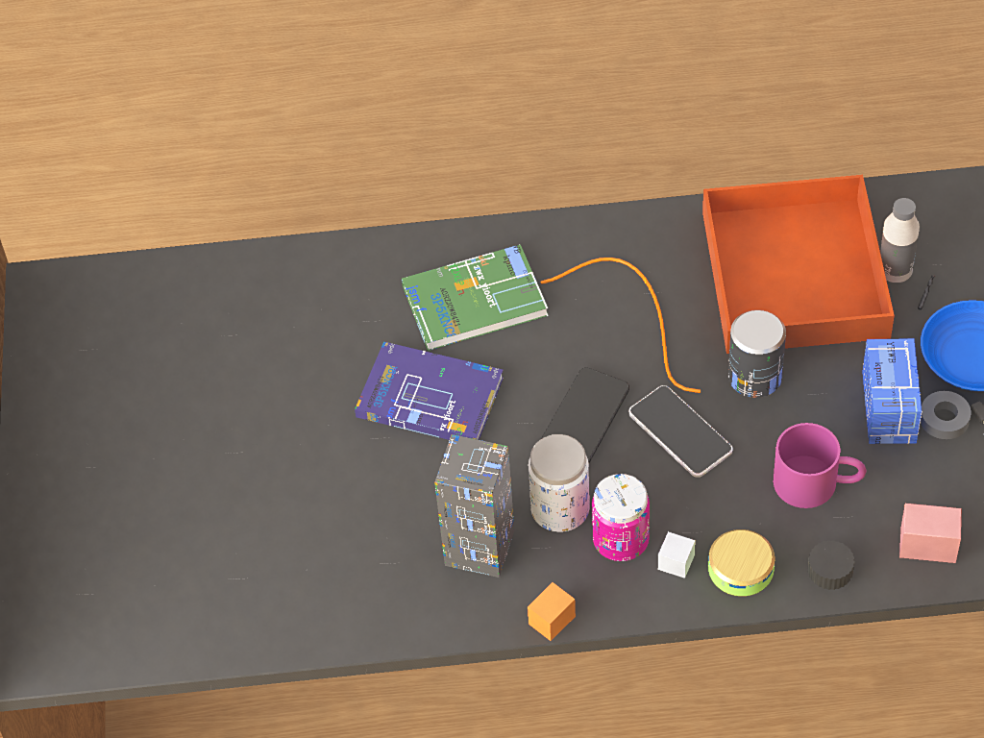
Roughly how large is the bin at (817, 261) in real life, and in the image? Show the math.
Actual span ≈ 23.9 cm
Opposite edges: (713, 271), (880, 256)
Span in pixels = sqrt((880 - 713)^2 + (271 - 256)^2) = 168 px
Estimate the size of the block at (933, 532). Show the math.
Actual span ≈ 7.5 cm
Opposite edges: (900, 530), (960, 535)
Span in pixels = sqrt((960 - 900)^2 + (535 - 530)^2) = 60 px
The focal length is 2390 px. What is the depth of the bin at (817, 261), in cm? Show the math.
Depth = focal length * actual span / span in pixels = 2390 * 23.9 / 168 = 340.0 cm
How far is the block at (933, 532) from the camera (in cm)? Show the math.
Depth = focal length * actual span / span in pixels = 2390 * 7.5 / 60 = 298.8 cm
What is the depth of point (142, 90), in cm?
477.6
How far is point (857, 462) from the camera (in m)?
3.135
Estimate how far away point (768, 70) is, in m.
4.729
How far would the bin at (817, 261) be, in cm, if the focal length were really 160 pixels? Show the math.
Depth = focal length * actual span / span in pixels = 160 * 23.9 / 168 = 22.8 cm
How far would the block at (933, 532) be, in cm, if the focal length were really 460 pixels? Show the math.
Depth = focal length * actual span / span in pixels = 460 * 7.5 / 60 = 57.5 cm
